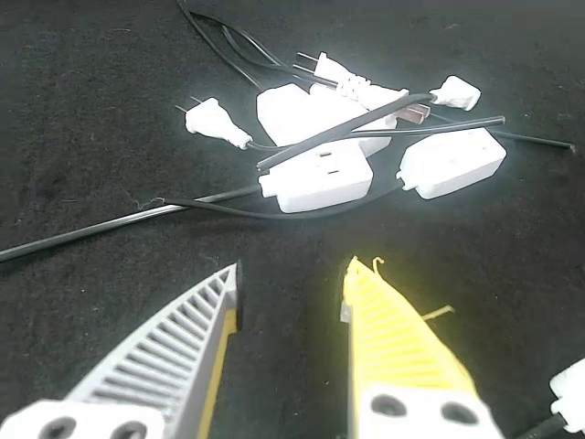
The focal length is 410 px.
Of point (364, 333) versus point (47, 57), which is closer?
point (364, 333)

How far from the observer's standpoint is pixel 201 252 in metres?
0.201

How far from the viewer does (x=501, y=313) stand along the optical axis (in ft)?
0.633

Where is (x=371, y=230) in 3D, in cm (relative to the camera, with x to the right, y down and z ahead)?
(4.6, 0.9, 21.4)

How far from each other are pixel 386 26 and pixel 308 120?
0.148 m

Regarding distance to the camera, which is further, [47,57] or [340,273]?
[47,57]

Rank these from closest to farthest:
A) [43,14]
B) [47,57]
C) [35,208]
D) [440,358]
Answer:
[440,358], [35,208], [47,57], [43,14]

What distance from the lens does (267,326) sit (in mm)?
182

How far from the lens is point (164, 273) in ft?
0.633

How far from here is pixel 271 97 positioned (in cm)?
24.3

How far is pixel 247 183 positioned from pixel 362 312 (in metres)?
0.128

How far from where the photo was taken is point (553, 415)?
0.555 ft

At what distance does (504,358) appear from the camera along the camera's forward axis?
0.181 metres

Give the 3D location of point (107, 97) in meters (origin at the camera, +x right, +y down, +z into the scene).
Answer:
(-0.107, -0.071, 0.257)

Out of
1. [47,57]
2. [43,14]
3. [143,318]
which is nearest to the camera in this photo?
[143,318]

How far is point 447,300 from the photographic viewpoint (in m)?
0.195

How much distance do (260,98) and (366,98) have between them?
61mm

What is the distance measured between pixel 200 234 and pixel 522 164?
7.54 inches

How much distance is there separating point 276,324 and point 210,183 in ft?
0.279

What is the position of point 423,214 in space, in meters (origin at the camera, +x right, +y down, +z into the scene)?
(0.076, 0.001, 0.222)

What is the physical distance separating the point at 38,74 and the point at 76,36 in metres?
0.045

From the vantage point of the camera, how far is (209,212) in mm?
214

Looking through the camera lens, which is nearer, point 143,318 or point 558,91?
point 143,318
